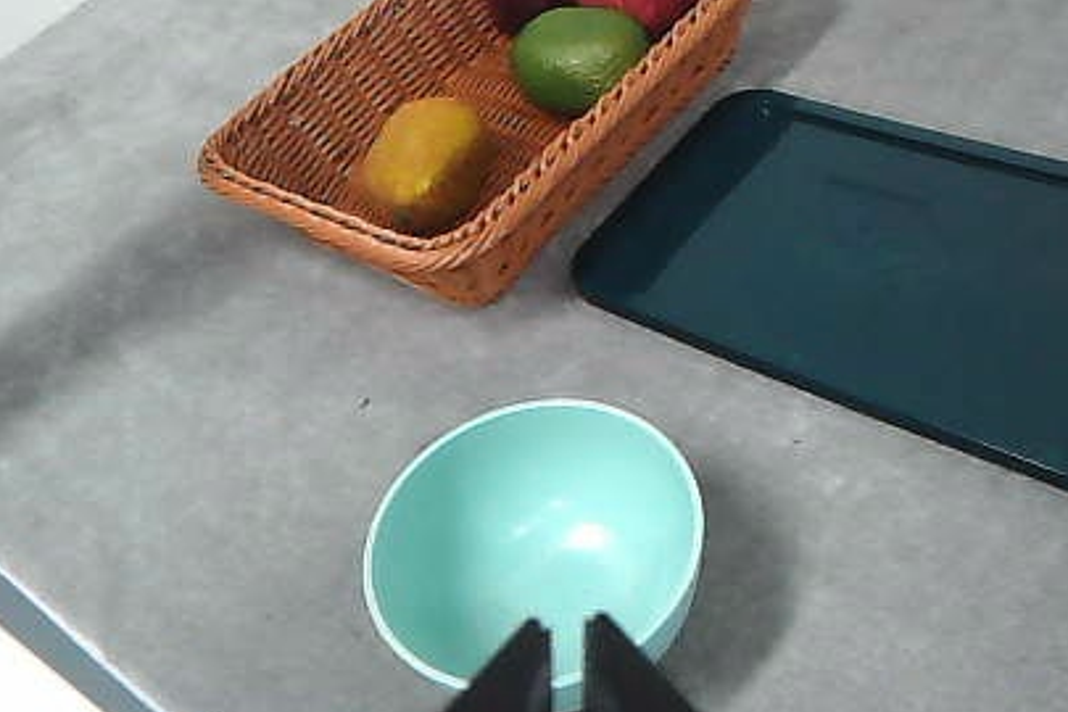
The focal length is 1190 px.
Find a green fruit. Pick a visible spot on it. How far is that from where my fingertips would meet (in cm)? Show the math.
Where the fingertips would meet: at (571, 656), depth ≈ 12.3 cm
Green fruit: at (578, 59), depth ≈ 59.8 cm
Forward = object depth - fingertip depth = 59.8 - 12.3 = 47.5 cm
Right of the fingertips ≈ 0.7 cm
Down from the fingertips ≈ -18.7 cm
Straight-line distance = √(forward² + right² + down²) = √(47.5² + 0.7² + (-18.7)²) = 51.1 cm
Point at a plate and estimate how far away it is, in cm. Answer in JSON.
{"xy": [924, 270], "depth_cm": 51.8}
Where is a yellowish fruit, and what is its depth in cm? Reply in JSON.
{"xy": [428, 154], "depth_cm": 57.5}
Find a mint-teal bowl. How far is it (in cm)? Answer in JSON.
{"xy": [539, 526], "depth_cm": 45.7}
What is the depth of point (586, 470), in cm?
45.0
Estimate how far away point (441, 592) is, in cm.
43.5
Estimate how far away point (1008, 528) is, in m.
0.431
